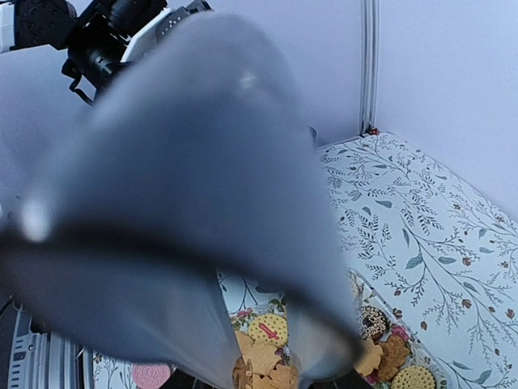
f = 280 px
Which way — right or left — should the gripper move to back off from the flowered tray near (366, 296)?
left
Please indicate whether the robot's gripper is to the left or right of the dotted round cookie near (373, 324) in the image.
left
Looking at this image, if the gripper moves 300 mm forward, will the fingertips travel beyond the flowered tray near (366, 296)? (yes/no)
yes
